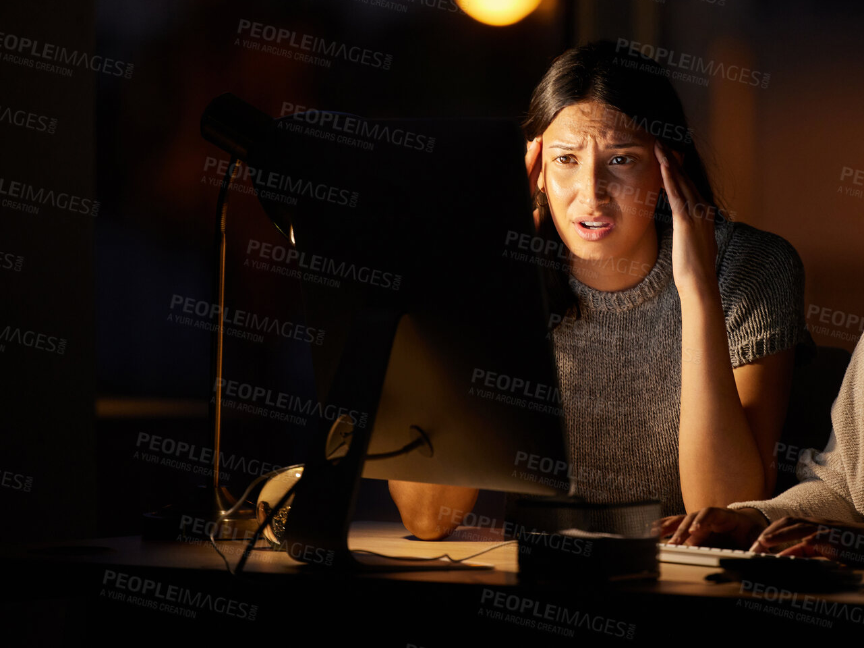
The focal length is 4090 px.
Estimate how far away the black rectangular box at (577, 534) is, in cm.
405.1
